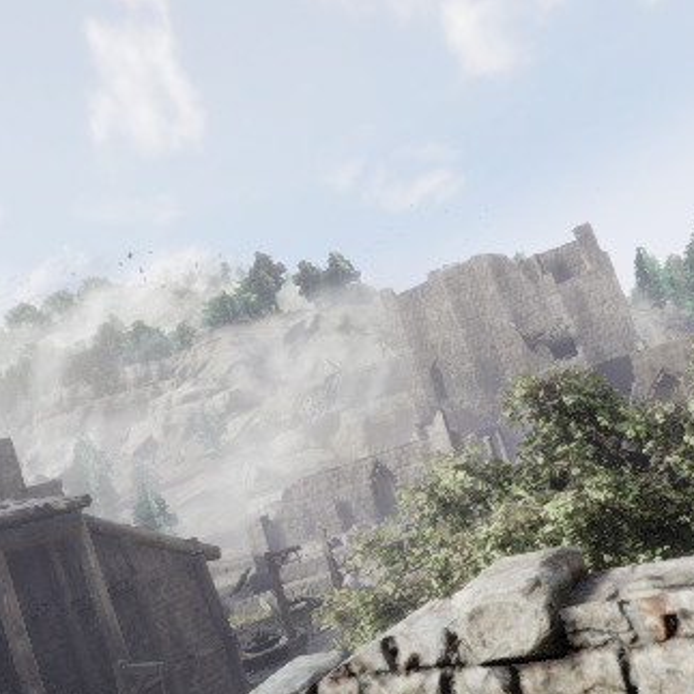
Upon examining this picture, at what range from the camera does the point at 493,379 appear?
62.3 m

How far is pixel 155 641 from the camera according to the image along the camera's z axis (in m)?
20.7

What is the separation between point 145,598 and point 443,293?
47.3m

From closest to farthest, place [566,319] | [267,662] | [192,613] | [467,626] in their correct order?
[467,626], [192,613], [267,662], [566,319]

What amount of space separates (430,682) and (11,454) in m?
35.6

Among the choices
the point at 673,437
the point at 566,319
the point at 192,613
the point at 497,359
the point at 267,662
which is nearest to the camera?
the point at 673,437

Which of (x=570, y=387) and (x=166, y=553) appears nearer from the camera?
(x=570, y=387)

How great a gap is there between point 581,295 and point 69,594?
5132 centimetres

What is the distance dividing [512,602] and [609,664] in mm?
603

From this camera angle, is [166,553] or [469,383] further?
[469,383]

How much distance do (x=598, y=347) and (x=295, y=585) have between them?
3485cm

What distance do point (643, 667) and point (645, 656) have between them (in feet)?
0.21

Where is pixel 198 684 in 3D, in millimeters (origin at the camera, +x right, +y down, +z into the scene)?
(-4566, 10604, 21255)

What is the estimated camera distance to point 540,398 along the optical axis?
10610mm

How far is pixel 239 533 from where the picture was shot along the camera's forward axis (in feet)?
236

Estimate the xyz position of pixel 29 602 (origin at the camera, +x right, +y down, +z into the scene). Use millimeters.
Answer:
(-8463, 6918, 18547)

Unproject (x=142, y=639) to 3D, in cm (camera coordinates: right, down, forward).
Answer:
(-605, 882, 2053)

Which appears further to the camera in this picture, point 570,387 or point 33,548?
point 33,548

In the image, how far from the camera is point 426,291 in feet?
213

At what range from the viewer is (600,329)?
196 ft

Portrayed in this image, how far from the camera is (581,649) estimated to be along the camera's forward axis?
3.76 metres

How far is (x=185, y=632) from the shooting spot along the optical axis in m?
21.7

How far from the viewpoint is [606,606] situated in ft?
12.0
